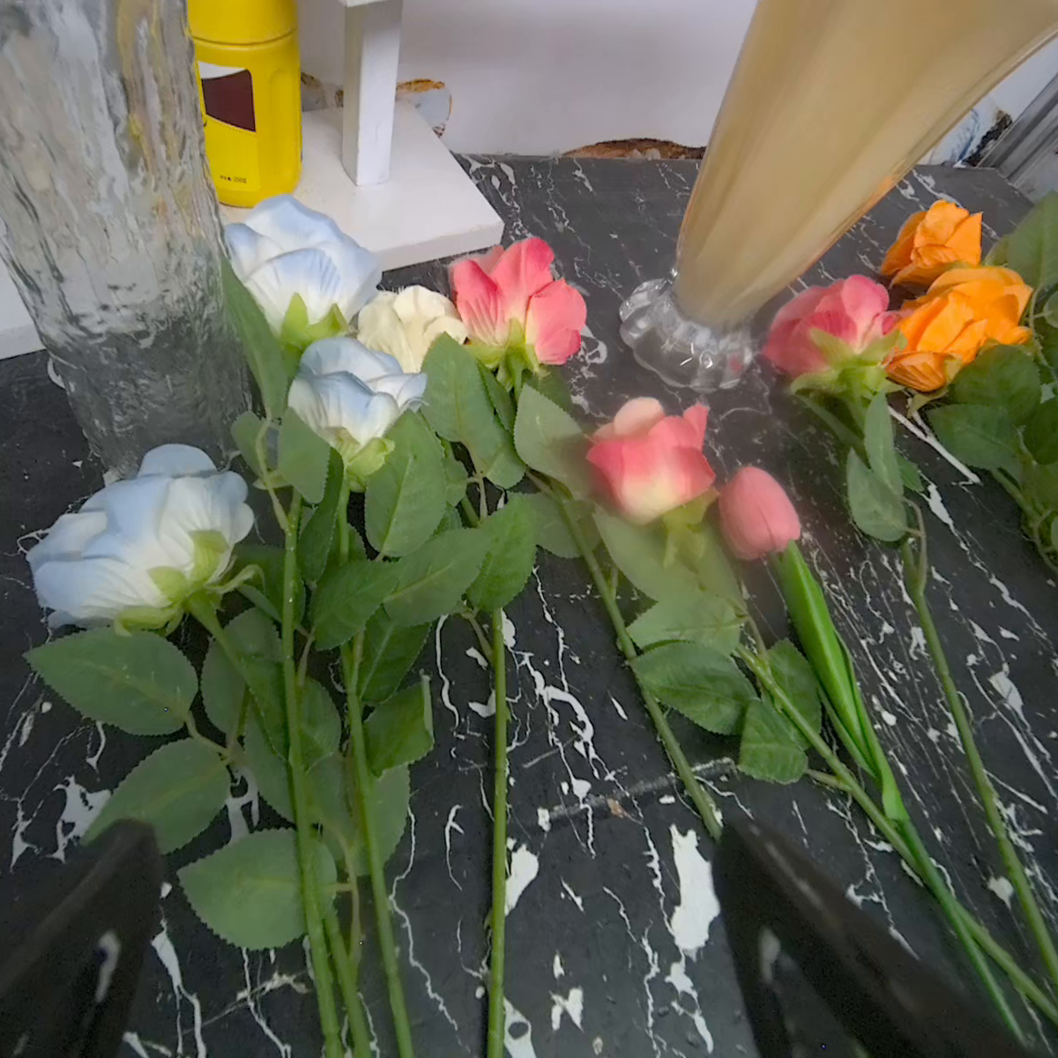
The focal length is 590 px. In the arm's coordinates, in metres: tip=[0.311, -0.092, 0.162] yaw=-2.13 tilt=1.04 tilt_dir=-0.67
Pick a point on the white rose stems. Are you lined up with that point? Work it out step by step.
White rose stems: at (347, 825)
Where the gripper would land if lowered straight down: (371, 888)
Error right in the picture ≈ -0.010 m
Error up in the picture ≈ 0.020 m
Picture right, in the arm's axes = (cos(yaw), sin(yaw)) = (cos(-2.13), sin(-2.13)) = (-0.531, -0.848)
Picture up, in the arm's axes = (-sin(yaw), cos(yaw)) = (0.848, -0.531)
Move = error right * picture right + error up * picture up = -0.010 * (-0.531, -0.848) + 0.020 * (0.848, -0.531) = (0.022, -0.002) m
Target = tip + move = (0.311, -0.092) + (0.022, -0.002) = (0.333, -0.094) m
Distance to move = sqrt(0.022^2 + (-0.002)^2) = 0.022 m
Lined up (within 0.02 m)? 0.022 >= 0.02, so no
